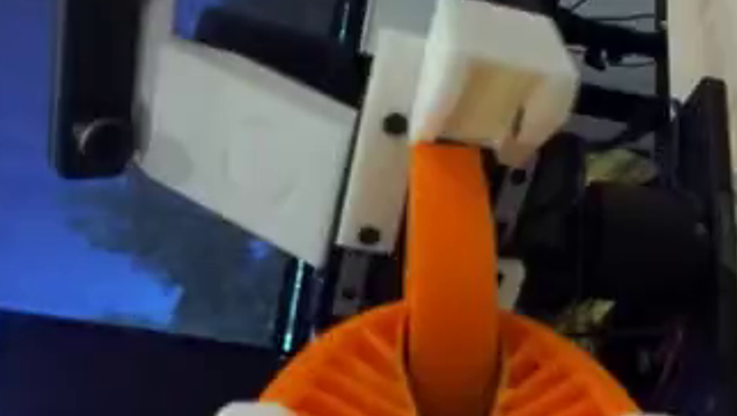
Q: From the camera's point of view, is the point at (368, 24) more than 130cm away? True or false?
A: True.
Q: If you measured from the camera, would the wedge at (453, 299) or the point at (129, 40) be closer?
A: The wedge at (453, 299).
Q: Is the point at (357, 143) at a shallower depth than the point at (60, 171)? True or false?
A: True.
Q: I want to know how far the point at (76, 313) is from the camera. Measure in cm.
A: 226.8cm.
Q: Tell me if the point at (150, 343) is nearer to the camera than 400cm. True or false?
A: True.
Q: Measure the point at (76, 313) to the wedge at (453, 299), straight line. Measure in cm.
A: 225.3cm.
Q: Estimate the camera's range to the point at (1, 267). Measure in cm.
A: 228.8cm.
